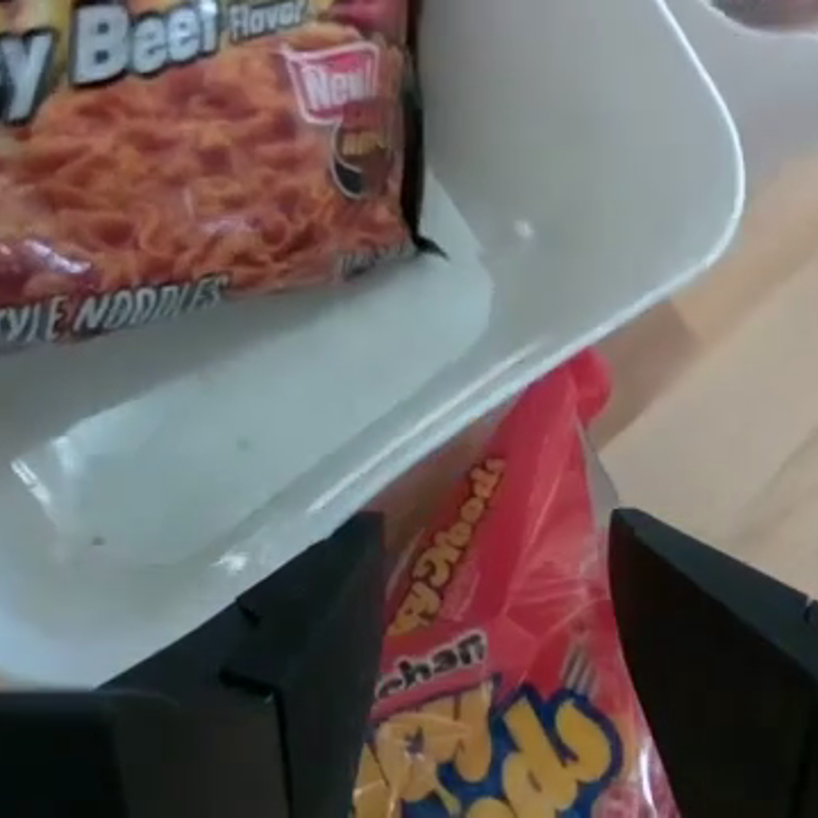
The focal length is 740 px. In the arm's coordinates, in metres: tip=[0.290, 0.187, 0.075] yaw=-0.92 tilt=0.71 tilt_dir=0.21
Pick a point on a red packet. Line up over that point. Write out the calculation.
Red packet: at (498, 660)
Spot straight below the gripper: (426, 560)
Offset right in the image ~ 0.014 m
Offset up in the image ~ -0.017 m
Image right, in the arm's axes = (cos(yaw), sin(yaw)) = (cos(-0.92), sin(-0.92)) = (0.606, -0.796)
Image up, in the arm's axes = (-sin(yaw), cos(yaw)) = (0.796, 0.606)
Move = offset right * image right + offset up * image up = 0.014 * (0.606, -0.796) + (-0.017) * (0.796, 0.606) = (-0.005, -0.021) m
New position = tip + move = (0.290, 0.187) + (-0.005, -0.021) = (0.285, 0.166) m
Length of the move = sqrt((-0.005)**2 + (-0.021)**2) = 0.022 m
Already lined up (within 0.02 m)? 0.022 >= 0.02, so no
